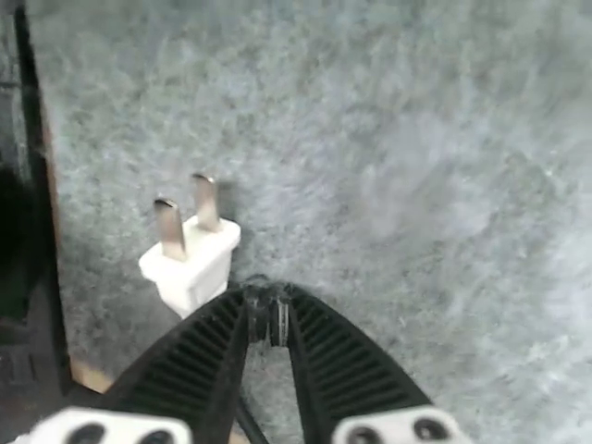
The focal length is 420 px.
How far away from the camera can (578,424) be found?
0.141 meters

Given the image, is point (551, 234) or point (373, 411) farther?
point (551, 234)

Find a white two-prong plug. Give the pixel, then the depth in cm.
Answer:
(191, 261), 9.9 cm

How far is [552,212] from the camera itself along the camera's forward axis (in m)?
0.114

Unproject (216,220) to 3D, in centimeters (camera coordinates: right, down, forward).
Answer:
(-2.2, -0.1, 10.5)

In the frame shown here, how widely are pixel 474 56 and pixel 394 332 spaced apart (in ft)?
0.255

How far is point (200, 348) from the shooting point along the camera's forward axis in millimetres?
95

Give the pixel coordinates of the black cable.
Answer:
(245,424)

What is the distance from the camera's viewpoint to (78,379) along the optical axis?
0.414 feet

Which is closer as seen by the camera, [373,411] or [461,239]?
[373,411]

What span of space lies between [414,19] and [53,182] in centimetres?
9.6

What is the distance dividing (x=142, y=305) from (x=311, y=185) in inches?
2.30

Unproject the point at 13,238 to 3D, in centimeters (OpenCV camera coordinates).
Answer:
(-7.4, 0.4, 10.6)

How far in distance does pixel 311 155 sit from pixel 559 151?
6.4cm

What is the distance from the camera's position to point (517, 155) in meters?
0.109

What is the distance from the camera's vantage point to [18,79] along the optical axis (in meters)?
0.095

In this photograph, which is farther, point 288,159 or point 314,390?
point 288,159

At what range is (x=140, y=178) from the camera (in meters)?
0.105

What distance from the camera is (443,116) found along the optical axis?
10.4 centimetres
